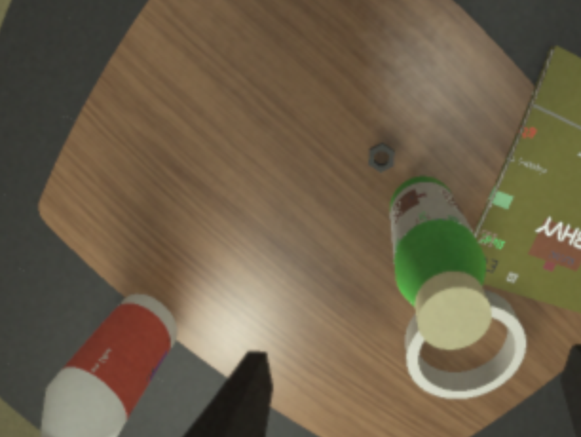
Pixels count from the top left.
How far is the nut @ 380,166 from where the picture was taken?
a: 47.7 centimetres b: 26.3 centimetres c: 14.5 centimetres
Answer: b: 26.3 centimetres
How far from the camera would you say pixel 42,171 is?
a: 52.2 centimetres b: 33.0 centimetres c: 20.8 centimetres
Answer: b: 33.0 centimetres
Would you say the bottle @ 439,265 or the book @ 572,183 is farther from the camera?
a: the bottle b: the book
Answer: b: the book
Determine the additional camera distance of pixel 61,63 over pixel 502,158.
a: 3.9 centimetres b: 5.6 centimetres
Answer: a: 3.9 centimetres
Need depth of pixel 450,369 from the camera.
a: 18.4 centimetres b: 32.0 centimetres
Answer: b: 32.0 centimetres
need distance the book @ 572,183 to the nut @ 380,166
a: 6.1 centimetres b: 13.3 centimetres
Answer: b: 13.3 centimetres
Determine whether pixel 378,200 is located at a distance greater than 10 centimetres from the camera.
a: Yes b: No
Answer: a: Yes
